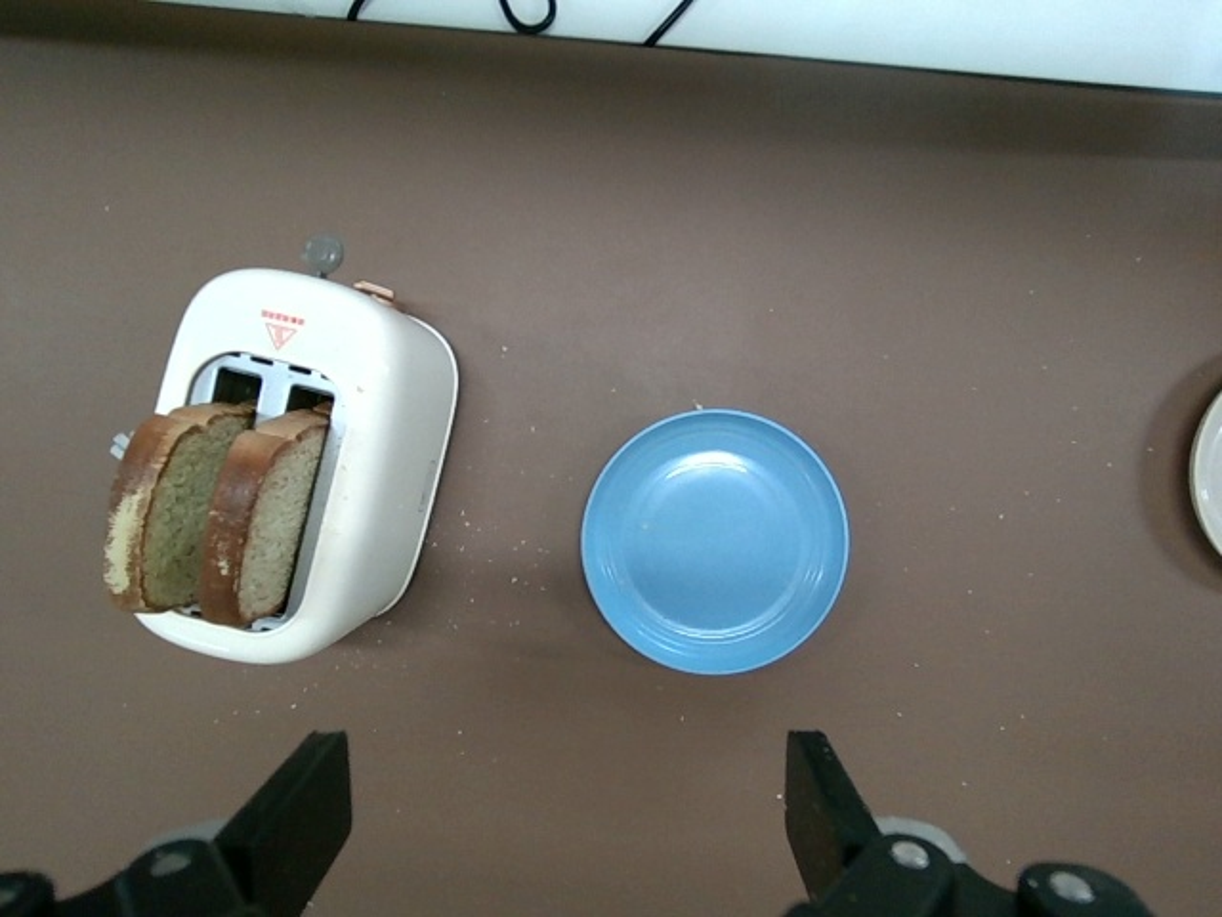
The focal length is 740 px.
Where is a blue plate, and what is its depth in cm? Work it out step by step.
Location: (716, 541)
Opposite edges: (581, 542), (848, 542)
Apparent span = 848 - 581 = 267 px
Actual span: about 19.8 cm
Distance from the camera = focal length * actual span / apparent span = 740 * 19.8 / 267 = 54.9 cm
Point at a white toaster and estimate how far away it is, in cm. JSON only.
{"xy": [392, 430], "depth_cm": 42.3}
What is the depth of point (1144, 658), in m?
0.576
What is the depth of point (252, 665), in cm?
56.9
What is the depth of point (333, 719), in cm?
57.2
